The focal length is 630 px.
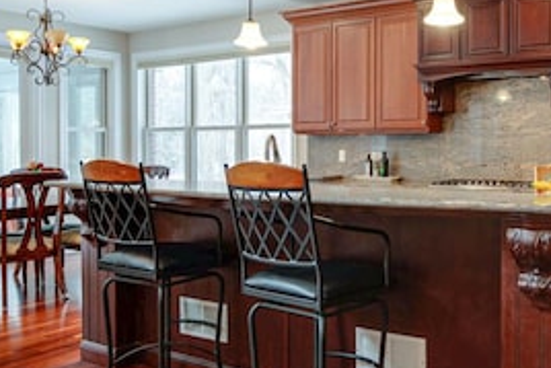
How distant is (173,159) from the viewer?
7.61 meters

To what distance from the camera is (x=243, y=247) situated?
2557 mm

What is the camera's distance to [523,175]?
4.67m

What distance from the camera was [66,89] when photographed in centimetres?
747

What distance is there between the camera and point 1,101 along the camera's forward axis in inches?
280

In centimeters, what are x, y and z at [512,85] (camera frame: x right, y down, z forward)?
(189, -78, 469)

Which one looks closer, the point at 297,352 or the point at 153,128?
the point at 297,352

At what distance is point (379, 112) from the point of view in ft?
17.0

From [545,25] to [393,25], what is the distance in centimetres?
132

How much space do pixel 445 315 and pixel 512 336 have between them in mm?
364

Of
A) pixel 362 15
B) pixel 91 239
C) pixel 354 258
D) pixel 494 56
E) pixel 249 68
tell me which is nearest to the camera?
pixel 354 258

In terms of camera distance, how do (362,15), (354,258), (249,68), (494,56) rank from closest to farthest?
1. (354,258)
2. (494,56)
3. (362,15)
4. (249,68)

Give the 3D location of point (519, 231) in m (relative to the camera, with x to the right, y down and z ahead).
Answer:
(0.81, 0.16, 1.98)

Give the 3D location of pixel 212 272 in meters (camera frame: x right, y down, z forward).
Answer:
(-0.26, 0.39, 2.97)

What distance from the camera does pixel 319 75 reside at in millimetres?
5567

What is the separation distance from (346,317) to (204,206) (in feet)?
2.99

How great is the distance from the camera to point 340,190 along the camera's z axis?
2.74 m

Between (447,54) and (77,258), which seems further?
(77,258)

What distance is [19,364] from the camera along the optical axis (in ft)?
12.3

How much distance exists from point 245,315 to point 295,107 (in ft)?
9.89

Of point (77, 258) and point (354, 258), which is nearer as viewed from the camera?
point (354, 258)

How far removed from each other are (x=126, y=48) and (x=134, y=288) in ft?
15.9

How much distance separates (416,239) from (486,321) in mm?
416
